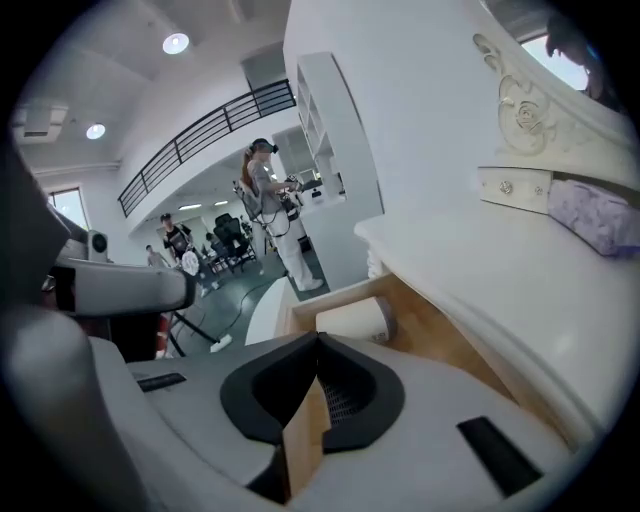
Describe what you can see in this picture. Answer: A gripper is at the open drawer of a white dressing table with a white cylindrical object inside, while people, one of them wearing a headset, stand in a large white room with a black-railed balcony behind.
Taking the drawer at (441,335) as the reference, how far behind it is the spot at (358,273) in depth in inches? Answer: 41.8 inches
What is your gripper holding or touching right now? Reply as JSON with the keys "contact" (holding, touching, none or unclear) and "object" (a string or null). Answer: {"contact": "touching", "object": "edge of the open drawer"}
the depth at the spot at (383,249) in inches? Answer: 8.7 inches
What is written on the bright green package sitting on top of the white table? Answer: The package on the white table is pale purple, not bright green, and I can't make out any writing on it.
